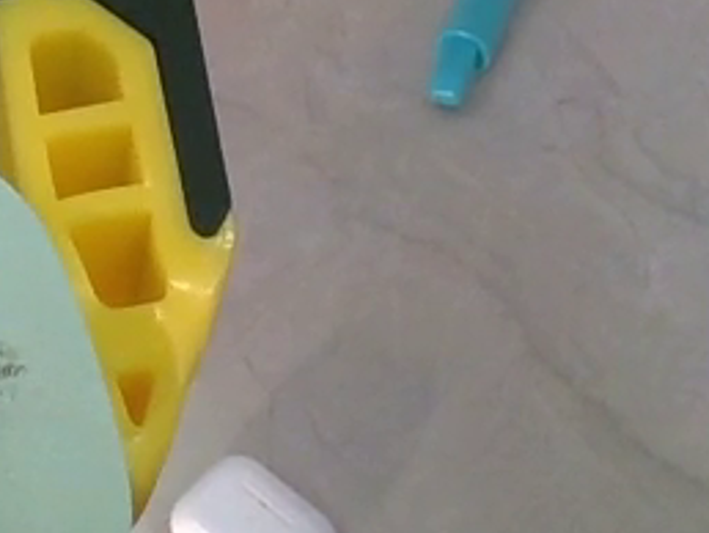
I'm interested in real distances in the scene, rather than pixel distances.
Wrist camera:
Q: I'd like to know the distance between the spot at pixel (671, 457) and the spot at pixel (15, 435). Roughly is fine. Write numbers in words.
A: sixteen inches
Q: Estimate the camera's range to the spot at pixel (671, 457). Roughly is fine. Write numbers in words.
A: eighteen inches
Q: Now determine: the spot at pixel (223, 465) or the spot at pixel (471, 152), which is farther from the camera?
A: the spot at pixel (471, 152)
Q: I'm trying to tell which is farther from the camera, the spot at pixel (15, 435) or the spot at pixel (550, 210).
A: the spot at pixel (550, 210)
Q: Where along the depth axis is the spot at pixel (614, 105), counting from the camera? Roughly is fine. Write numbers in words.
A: twenty-four inches
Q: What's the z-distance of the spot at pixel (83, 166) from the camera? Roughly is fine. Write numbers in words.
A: five inches
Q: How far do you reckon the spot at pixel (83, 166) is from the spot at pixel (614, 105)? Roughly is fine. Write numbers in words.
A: twenty inches
